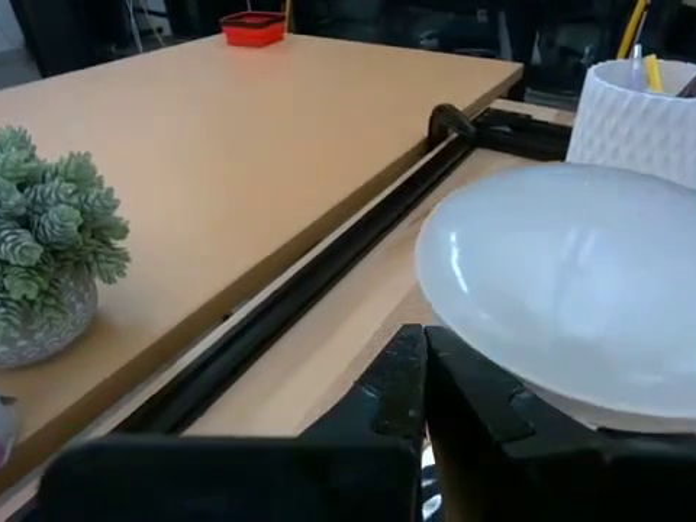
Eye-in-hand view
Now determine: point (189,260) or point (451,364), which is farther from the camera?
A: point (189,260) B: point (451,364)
A
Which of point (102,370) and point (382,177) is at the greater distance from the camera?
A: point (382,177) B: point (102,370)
A
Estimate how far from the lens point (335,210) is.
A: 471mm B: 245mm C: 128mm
A
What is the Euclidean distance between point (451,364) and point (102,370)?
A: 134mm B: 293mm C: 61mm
B
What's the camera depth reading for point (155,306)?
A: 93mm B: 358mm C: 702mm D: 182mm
B
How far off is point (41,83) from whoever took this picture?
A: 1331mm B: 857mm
B
